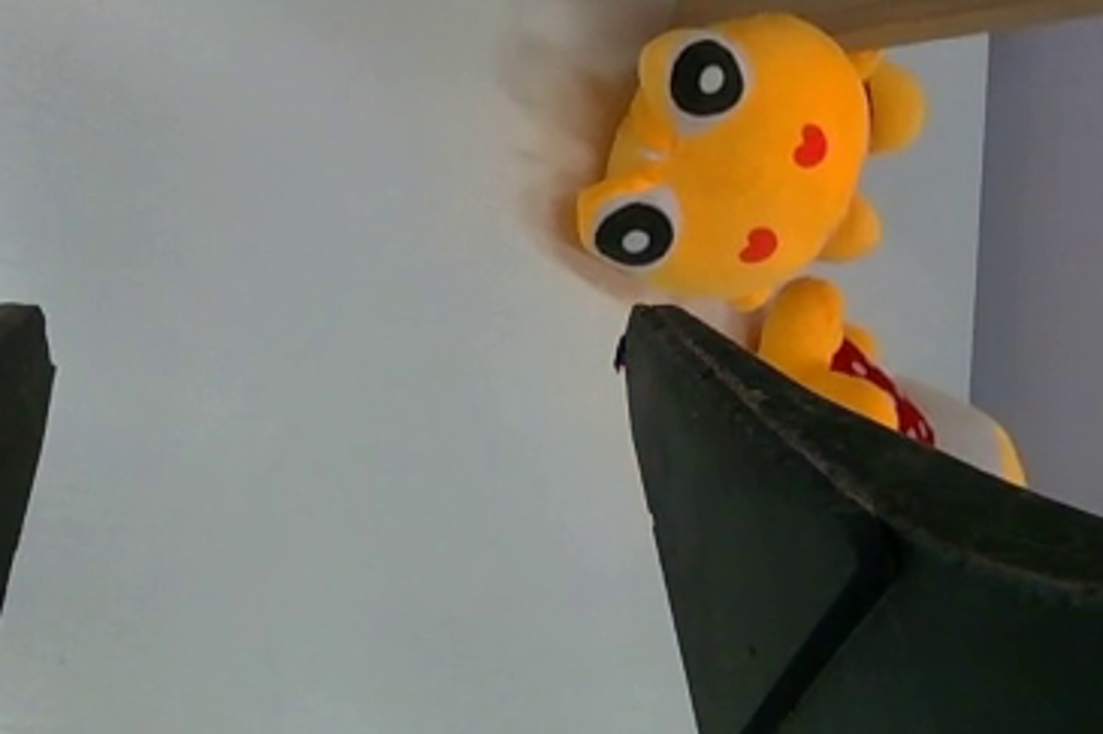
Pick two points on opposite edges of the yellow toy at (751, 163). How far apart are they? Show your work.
Real span ≈ 10.8 cm
Opposite edges: (696, 293), (810, 26)
Span in pixels = √((810 - 696)² + (293 - 26)²) = 290 px
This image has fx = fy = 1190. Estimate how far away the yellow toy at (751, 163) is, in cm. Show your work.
Depth = focal length · real span / span in pixels = 1190 · 10.8 / 290 = 44.3 cm
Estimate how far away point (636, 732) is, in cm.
47.2
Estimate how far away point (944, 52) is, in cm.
78.1
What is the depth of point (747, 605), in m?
0.10
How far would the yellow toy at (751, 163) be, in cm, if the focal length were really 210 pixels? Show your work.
Depth = focal length · real span / span in pixels = 210 · 10.8 / 290 = 7.8 cm
